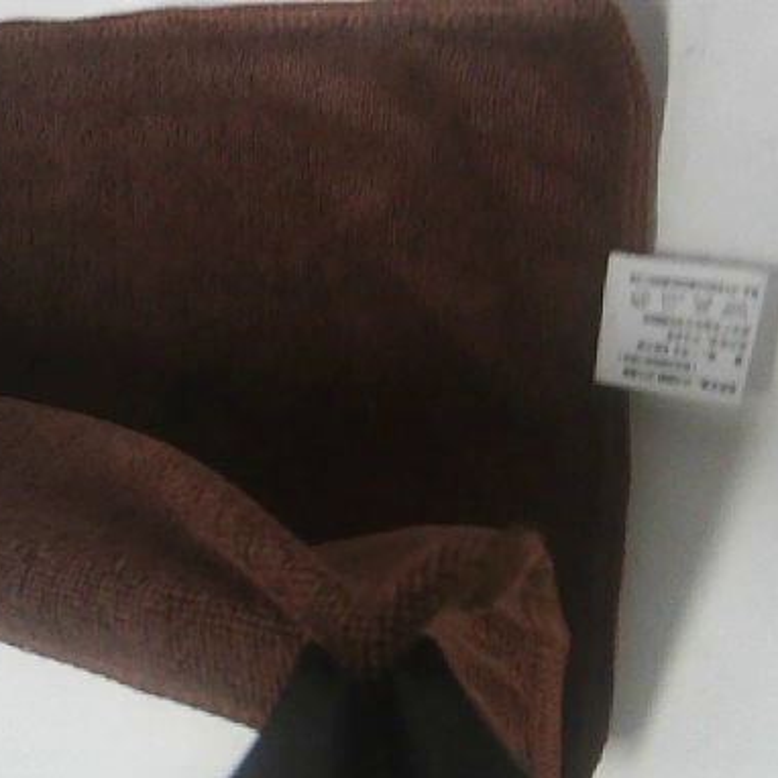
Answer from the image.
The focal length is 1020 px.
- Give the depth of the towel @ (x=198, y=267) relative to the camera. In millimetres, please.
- 251 millimetres
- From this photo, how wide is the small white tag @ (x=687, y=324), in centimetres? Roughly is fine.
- 3 centimetres
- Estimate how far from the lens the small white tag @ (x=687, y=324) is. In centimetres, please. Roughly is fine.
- 20 centimetres
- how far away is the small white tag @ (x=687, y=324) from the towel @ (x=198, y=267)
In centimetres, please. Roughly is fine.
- 12 centimetres
